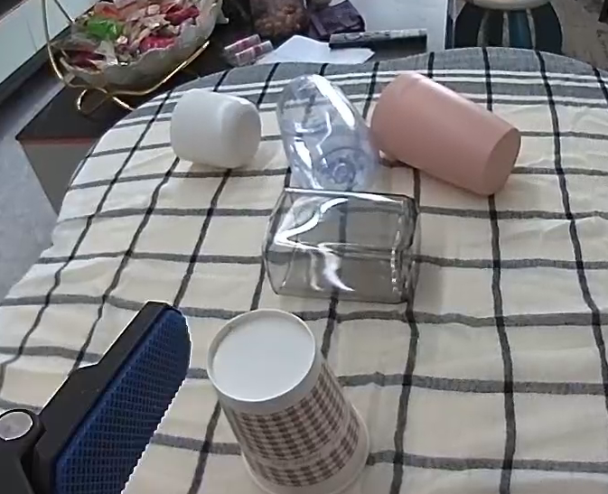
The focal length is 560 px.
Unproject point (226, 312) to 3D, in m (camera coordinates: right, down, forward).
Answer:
(-0.056, 0.048, 0.395)

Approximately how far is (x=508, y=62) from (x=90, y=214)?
18.28 inches

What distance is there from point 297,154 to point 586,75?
0.328 m

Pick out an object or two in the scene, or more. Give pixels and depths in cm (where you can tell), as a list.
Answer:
- snack bowl [148,33]: 80.3 cm
- checked tablecloth [500,431]: 28.9 cm
- pink cup [446,133]: 40.7 cm
- checked paper cup [288,408]: 23.7 cm
- white cup [216,128]: 47.8 cm
- clear plastic cup [324,137]

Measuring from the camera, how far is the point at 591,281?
1.126 ft

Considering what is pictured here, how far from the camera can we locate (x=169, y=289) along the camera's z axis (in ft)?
1.376

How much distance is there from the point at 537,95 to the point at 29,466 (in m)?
0.542

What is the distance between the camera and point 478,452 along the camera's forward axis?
284mm

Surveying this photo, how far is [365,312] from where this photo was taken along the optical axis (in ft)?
1.218

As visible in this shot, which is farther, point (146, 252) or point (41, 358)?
point (146, 252)

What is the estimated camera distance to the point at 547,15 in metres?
1.394

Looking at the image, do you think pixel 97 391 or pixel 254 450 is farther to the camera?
pixel 254 450

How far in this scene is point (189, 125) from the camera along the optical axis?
0.483 meters

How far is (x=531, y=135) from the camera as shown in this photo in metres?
0.464

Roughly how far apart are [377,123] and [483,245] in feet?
0.434

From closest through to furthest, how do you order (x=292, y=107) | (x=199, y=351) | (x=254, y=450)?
(x=254, y=450) → (x=199, y=351) → (x=292, y=107)

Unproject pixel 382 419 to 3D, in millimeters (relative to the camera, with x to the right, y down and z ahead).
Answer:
(42, 101, 312)

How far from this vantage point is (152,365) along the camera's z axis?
0.102 m
